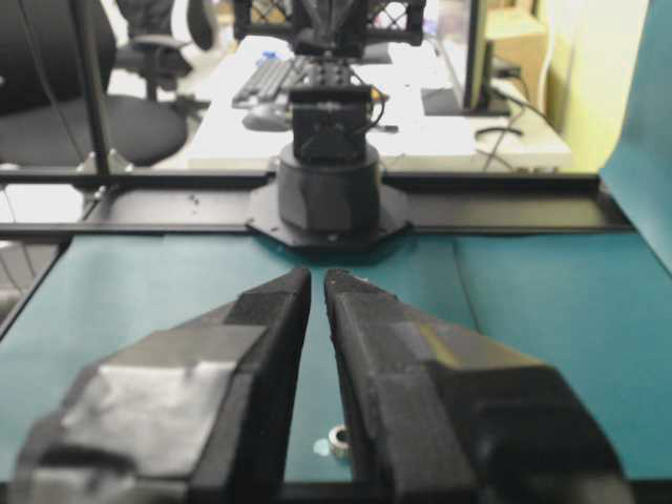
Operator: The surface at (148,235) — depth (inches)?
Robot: 25.6 inches
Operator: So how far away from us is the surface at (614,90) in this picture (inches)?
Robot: 65.2 inches
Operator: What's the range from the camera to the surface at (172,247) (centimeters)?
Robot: 63.3 centimeters
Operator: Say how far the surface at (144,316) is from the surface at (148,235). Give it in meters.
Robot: 0.138 meters
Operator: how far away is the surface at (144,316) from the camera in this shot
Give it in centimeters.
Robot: 53.4 centimeters
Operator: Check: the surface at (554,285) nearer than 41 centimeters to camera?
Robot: No
